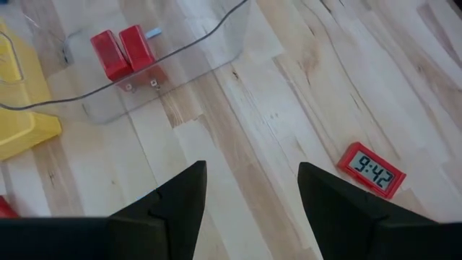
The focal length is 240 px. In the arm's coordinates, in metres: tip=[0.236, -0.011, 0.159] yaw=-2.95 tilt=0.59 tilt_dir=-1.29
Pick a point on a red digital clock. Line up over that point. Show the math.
Red digital clock: at (372, 170)
Spot straight below the gripper: (249, 180)
Offset right in the image ≈ 0.140 m
Offset up in the image ≈ 0.011 m
Image right, in the arm's axes = (cos(yaw), sin(yaw)) = (cos(-2.95), sin(-2.95)) = (-0.982, -0.190)
Image up, in the arm's axes = (-sin(yaw), cos(yaw)) = (0.190, -0.982)
Move = offset right * image right + offset up * image up = 0.140 * (-0.982, -0.190) + 0.011 * (0.190, -0.982) = (-0.135, -0.037) m
Target = tip + move = (0.236, -0.011) + (-0.135, -0.037) = (0.101, -0.048) m
Distance to move = sqrt((-0.135)^2 + (-0.037)^2) = 0.140 m
Lined up before the move (within 0.02 m)? 0.140 >= 0.02, so no
